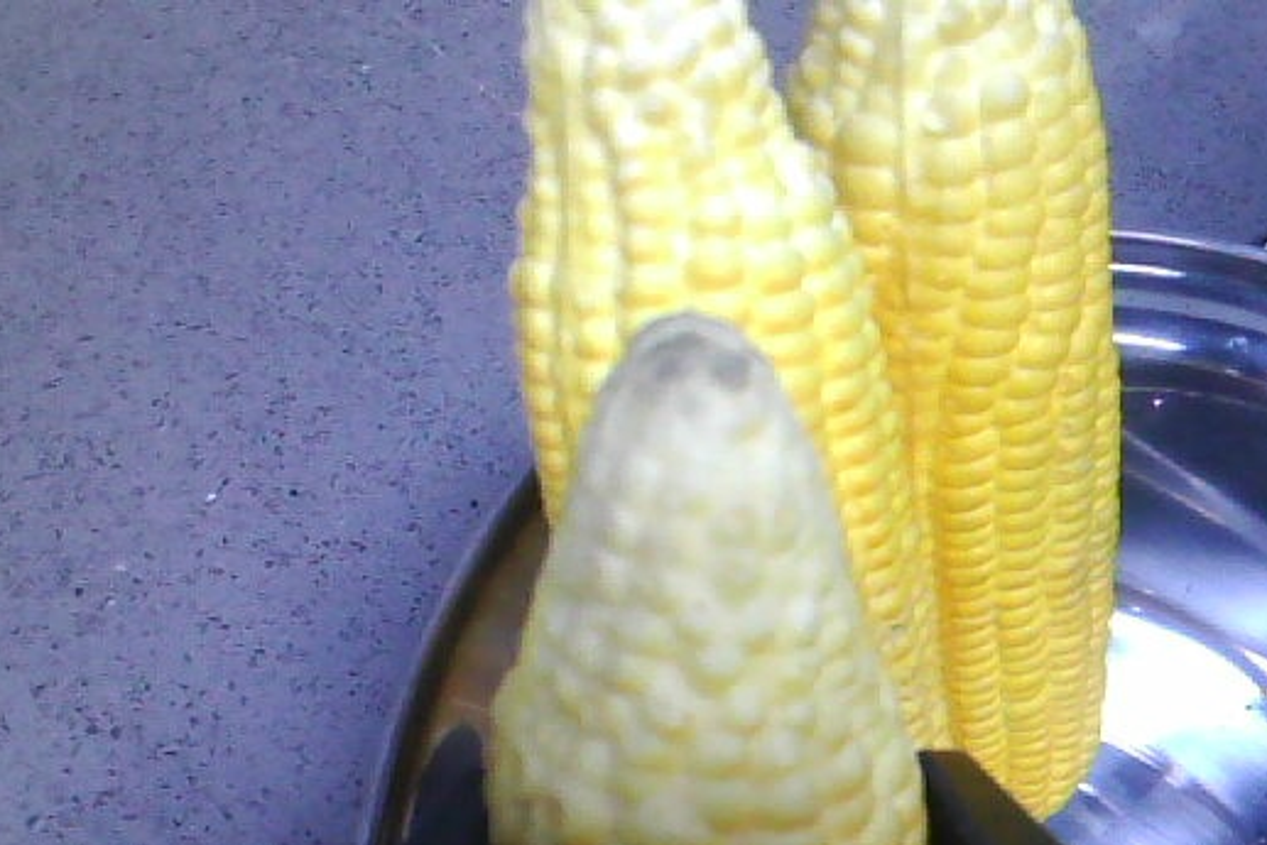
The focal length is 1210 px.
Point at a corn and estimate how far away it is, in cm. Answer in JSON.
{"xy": [711, 821], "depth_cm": 8.9}
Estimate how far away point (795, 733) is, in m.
0.089
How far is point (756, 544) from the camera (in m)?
0.086
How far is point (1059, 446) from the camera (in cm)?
16.7
